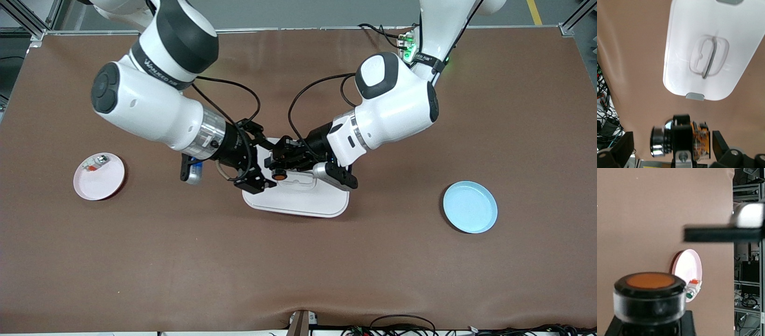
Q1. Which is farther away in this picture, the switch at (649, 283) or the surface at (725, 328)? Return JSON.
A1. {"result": "surface at (725, 328)"}

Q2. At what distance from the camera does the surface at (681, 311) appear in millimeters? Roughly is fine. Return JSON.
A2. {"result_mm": 129}

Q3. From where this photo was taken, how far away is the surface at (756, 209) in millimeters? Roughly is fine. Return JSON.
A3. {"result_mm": 147}

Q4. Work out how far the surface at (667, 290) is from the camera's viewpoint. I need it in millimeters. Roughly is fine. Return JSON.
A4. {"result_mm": 124}

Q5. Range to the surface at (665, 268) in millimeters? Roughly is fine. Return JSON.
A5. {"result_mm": 845}

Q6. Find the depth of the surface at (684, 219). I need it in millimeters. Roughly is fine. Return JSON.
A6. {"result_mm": 930}

